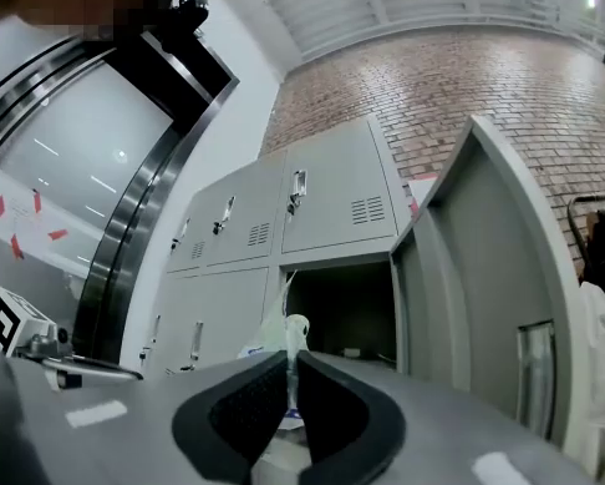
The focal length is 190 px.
Input: How far is the point at <402, 301> from me, looking through this camera? Use a full sentence.
Output: Measured from the camera, the point at <402, 301> is 279 mm away.
Input: Answer this for the image: the point at <441, 338> closer to the camera than the point at <253, 272>? Answer yes or no.
Output: yes
Input: Between the point at <147, 349> and the point at <232, 116>, which is further from where the shot was taken? Use a full sentence.
Output: In terms of distance to the camera, between the point at <232, 116> and the point at <147, 349> the larger belongs to the point at <232, 116>.
Input: In this picture, how far from the camera is the point at <354, 109>? Use a full sentence.
Output: Seen from the camera, the point at <354, 109> lies at a depth of 1319 mm.
